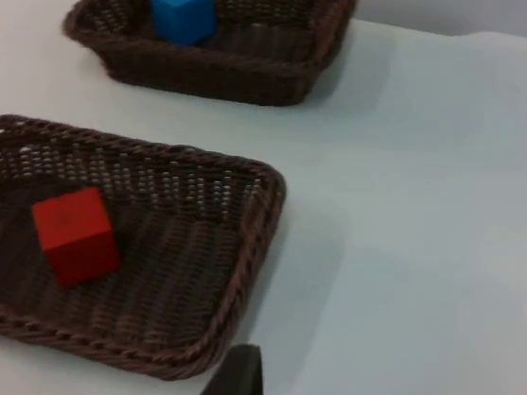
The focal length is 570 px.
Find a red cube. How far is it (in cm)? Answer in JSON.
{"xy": [75, 234], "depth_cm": 42.9}
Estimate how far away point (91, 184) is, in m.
0.519
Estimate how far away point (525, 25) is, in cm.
69.1
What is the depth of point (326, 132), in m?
0.594
